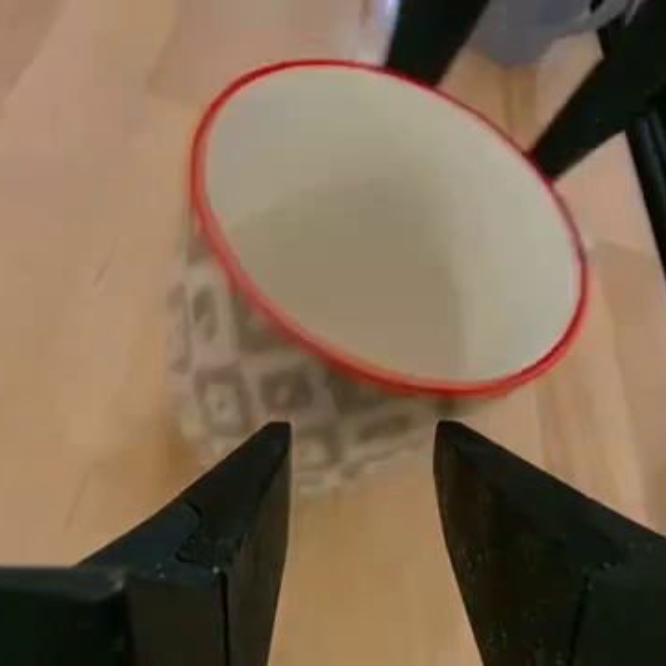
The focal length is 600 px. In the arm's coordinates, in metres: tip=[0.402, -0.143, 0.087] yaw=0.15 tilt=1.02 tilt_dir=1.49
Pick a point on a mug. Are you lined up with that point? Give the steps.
Mug: pixel (515, 49)
Going straight down, the gripper lands at: (235, 570)
Offset right in the image ≈ 0.145 m
Offset up in the image ≈ 0.318 m
Image right, in the arm's axes = (cos(yaw), sin(yaw)) = (cos(0.15), sin(0.15)) = (0.989, 0.149)
Image up, in the arm's axes = (-sin(yaw), cos(yaw)) = (-0.149, 0.989)
Move = offset right × image right + offset up × image up = 0.145 × (0.989, 0.149) + 0.318 × (-0.149, 0.989) = (0.096, 0.336) m
Goal = tip + move = (0.402, -0.143) + (0.096, 0.336) = (0.498, 0.193) m
Length of the move = √(0.096² + 0.336²) = 0.349 m
Lined up (within 0.02 m)? 0.349 ≥ 0.02, so no
